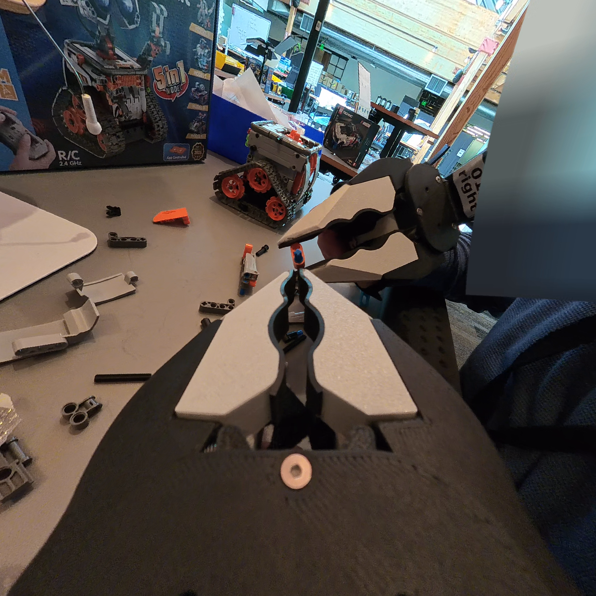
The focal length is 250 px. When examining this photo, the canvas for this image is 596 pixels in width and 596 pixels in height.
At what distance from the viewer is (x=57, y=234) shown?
0.229 m

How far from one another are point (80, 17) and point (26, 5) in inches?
5.13

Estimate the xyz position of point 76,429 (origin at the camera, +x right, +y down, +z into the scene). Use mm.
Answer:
(-124, 73, 140)

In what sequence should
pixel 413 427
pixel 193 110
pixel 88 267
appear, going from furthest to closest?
pixel 193 110 → pixel 88 267 → pixel 413 427

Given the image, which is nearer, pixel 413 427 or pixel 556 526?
pixel 413 427

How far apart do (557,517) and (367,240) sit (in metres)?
0.220

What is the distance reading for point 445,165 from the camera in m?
4.710

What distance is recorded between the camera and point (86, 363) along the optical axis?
0.544ft

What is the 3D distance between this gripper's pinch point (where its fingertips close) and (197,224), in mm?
235

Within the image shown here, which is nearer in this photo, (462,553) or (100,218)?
(462,553)

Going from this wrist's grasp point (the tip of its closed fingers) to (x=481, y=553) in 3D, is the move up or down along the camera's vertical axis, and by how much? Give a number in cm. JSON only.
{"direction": "down", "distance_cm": 5.6}

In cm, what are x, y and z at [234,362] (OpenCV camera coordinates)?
(-2.0, 2.0, 7.8)

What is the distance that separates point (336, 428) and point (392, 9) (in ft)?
23.678

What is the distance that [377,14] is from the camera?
4707mm

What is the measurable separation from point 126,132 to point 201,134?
0.452ft

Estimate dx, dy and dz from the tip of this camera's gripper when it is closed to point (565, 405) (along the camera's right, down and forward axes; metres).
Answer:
(0.193, 0.093, 0.029)

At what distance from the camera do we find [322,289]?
11.4cm

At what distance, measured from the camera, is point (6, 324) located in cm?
16.5

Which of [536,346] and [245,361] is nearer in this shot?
[245,361]

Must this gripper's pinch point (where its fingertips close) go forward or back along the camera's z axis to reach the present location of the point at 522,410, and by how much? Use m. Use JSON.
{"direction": "forward", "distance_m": 0.053}

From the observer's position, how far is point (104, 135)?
322mm

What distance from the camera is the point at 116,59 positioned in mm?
291

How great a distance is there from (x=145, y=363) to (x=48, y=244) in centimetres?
14.8

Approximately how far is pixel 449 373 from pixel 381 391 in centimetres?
24.3

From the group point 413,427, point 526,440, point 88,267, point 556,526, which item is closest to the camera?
point 413,427

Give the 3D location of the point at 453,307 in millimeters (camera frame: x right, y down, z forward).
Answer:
(1407, 88, 2255)

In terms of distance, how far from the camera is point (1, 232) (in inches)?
8.24
